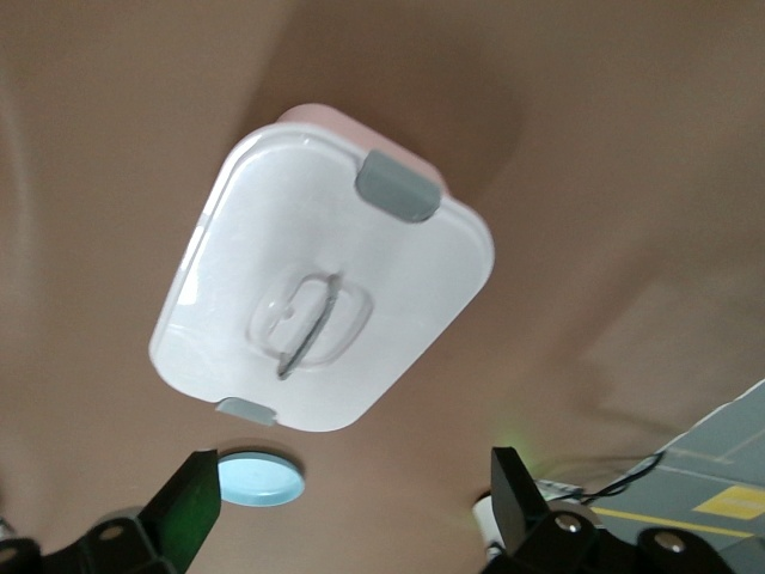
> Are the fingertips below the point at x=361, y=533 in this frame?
No.
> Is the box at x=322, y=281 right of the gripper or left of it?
Left.
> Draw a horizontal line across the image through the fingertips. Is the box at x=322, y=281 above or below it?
Above.
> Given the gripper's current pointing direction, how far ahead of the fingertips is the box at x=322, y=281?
Approx. 240 mm.
